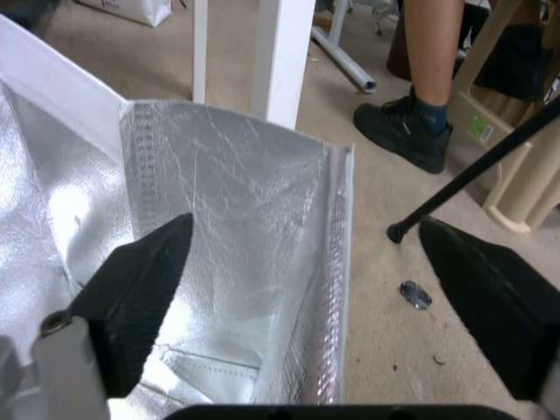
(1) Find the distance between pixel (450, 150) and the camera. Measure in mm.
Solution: 865 mm, roughly.
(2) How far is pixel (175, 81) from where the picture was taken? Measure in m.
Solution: Roughly 0.824 m.
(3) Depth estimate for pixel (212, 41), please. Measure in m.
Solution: Roughly 1.071 m.
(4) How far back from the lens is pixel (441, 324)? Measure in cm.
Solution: Pixel (441, 324) sits about 44.5 cm away.
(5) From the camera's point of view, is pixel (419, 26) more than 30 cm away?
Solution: Yes.
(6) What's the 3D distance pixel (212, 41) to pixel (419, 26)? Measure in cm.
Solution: Somewhere around 72.1 cm.
